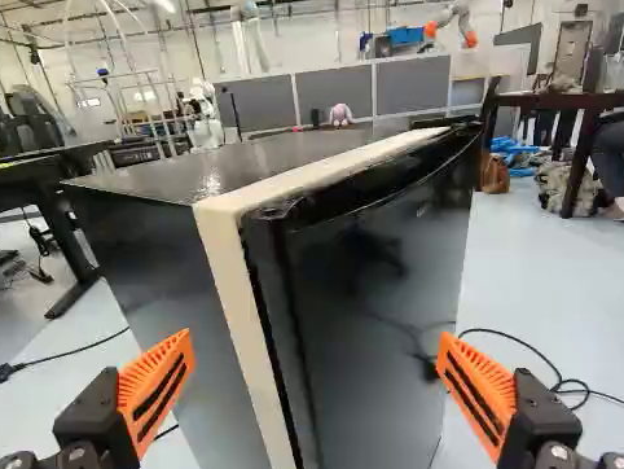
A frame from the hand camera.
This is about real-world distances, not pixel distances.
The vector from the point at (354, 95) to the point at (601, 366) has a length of 10.8 ft.
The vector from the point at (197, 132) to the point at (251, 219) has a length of 9.6 ft.
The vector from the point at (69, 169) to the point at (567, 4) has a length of 28.5 ft.
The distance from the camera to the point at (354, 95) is 11.8 ft.
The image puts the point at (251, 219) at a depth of 0.6 ft.
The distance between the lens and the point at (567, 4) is 20.5 ft.
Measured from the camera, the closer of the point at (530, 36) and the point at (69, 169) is the point at (69, 169).
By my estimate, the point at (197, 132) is 9.3 ft from the camera.
